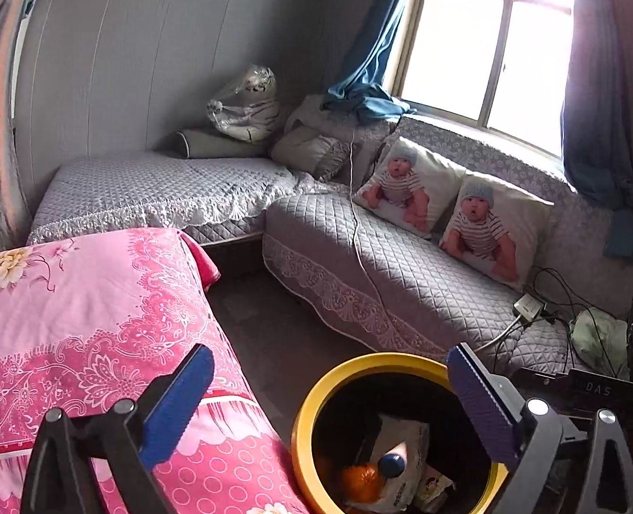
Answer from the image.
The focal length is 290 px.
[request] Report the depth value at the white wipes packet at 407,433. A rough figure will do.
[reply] 352mm.
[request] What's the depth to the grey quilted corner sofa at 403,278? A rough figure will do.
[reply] 764mm.
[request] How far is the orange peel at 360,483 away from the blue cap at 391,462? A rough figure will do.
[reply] 64mm.
